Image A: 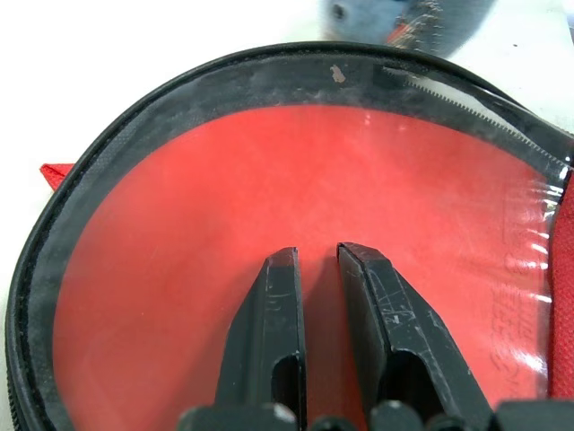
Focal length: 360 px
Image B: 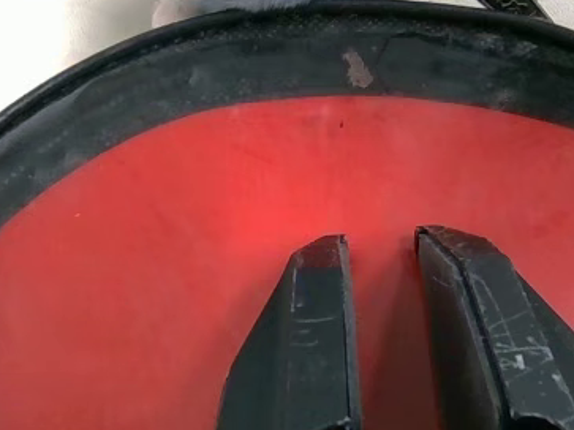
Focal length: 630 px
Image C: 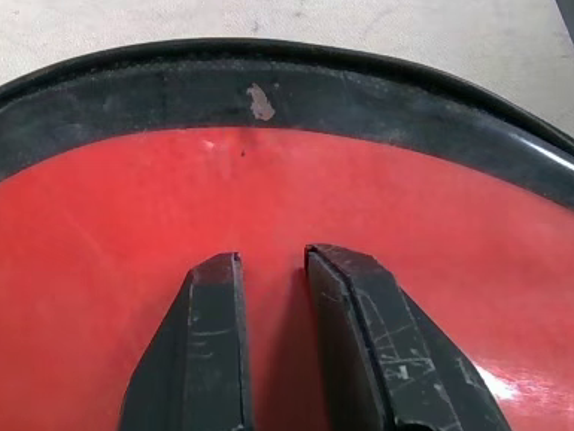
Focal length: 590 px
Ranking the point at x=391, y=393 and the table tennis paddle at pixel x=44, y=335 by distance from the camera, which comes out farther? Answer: The table tennis paddle at pixel x=44, y=335.
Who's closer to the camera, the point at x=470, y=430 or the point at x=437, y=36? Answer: The point at x=470, y=430.
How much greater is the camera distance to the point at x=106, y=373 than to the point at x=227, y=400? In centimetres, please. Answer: 3.4 cm.
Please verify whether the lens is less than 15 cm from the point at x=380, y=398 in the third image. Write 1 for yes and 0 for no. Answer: 1
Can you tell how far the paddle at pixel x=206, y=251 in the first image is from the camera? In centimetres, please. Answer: 10.8 cm.
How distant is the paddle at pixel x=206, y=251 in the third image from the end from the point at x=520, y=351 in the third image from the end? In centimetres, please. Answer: 9.6 cm.
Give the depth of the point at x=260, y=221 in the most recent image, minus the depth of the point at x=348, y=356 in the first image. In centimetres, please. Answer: 2.4 cm.
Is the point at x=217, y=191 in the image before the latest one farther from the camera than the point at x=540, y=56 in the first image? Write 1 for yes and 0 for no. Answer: 0
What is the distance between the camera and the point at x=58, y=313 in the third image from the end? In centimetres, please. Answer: 9.5 cm.
